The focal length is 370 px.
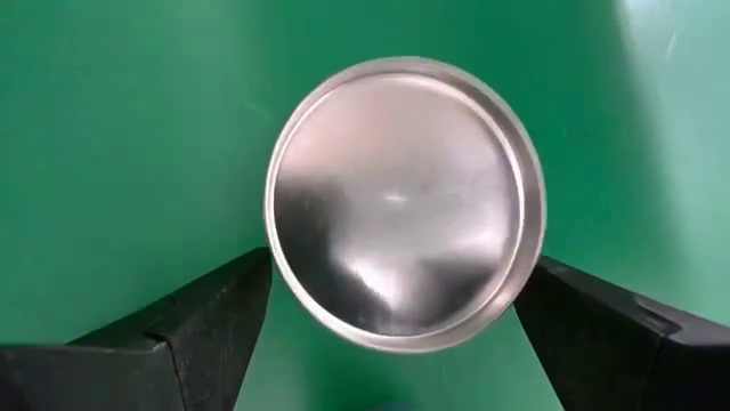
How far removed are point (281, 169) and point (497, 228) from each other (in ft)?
0.18

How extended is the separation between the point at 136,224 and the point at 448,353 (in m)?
0.17

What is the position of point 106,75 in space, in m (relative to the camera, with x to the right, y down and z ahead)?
(-0.121, -0.060, 0.173)

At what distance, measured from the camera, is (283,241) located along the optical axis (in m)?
0.09

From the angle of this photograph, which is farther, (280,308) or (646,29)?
(646,29)

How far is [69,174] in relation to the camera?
0.546 ft

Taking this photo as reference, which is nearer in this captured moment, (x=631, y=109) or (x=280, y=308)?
(x=280, y=308)

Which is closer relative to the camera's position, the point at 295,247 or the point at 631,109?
the point at 295,247

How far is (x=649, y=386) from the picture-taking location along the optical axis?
0.201 feet

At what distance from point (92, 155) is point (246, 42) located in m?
0.09

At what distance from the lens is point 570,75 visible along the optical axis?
0.23m

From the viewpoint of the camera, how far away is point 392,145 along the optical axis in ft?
0.31

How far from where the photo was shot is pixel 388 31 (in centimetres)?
20.2

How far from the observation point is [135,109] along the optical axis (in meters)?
0.17

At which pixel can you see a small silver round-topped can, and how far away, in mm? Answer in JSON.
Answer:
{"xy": [405, 217], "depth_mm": 96}

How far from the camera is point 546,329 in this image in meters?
0.09

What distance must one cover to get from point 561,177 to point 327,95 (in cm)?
18.0

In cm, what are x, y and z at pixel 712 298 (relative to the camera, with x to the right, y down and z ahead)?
(22.2, 6.1, 23.5)
